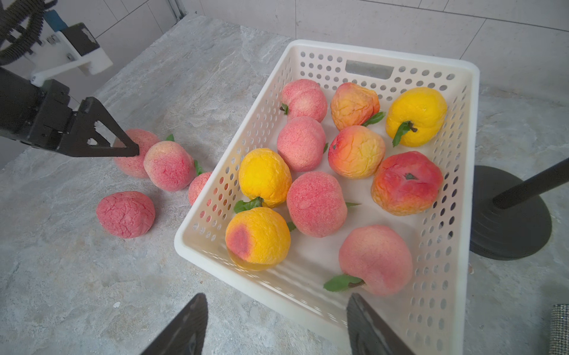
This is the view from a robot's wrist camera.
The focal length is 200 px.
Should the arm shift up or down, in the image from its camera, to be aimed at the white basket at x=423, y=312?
down
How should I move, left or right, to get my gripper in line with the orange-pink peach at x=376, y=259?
right
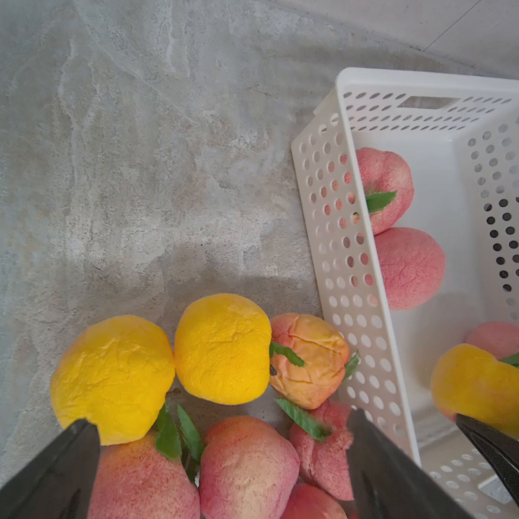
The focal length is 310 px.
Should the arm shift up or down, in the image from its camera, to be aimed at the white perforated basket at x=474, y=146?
up
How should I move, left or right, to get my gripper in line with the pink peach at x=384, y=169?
right
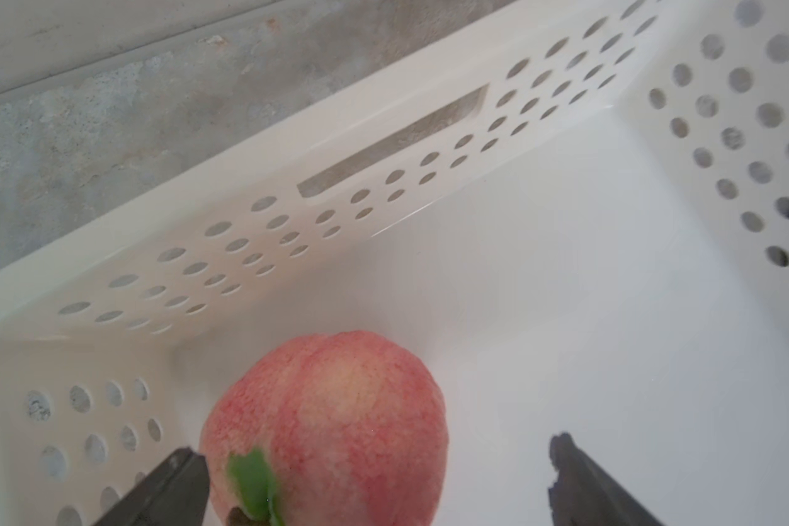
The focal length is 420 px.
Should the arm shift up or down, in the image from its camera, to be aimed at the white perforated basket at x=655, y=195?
up
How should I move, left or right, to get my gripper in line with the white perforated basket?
right
